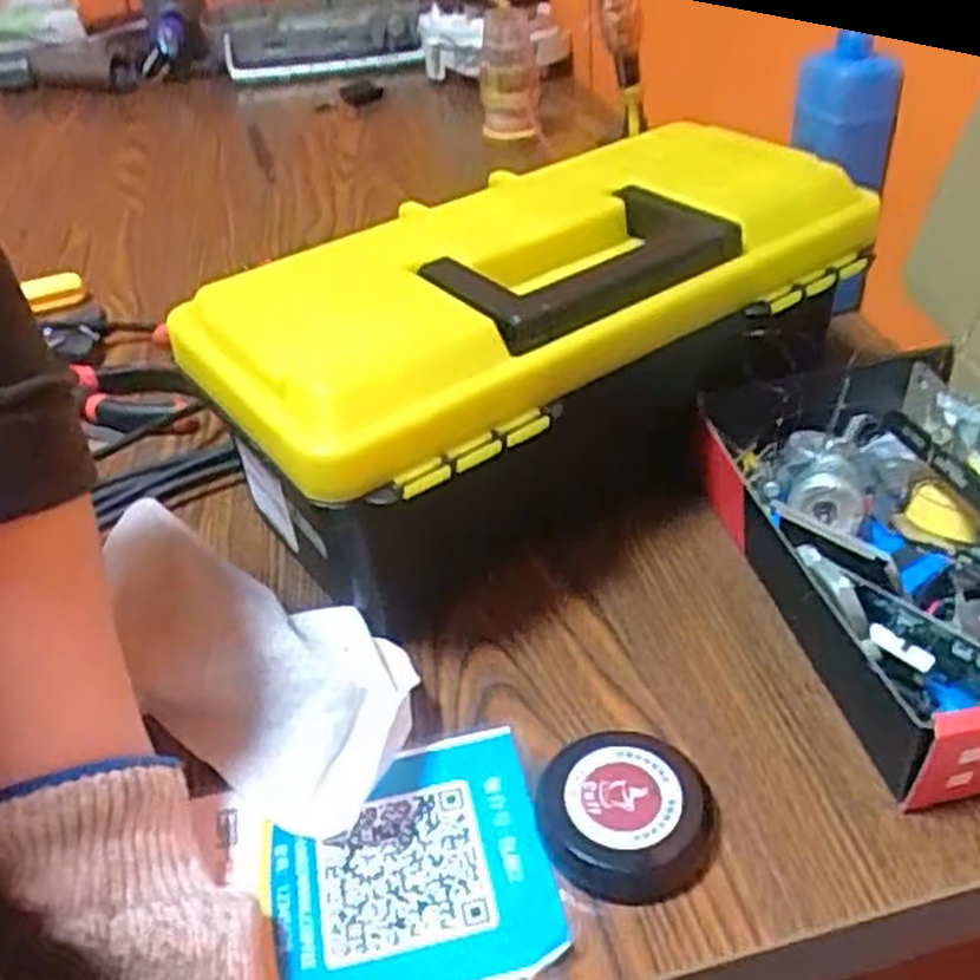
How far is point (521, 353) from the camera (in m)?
0.352
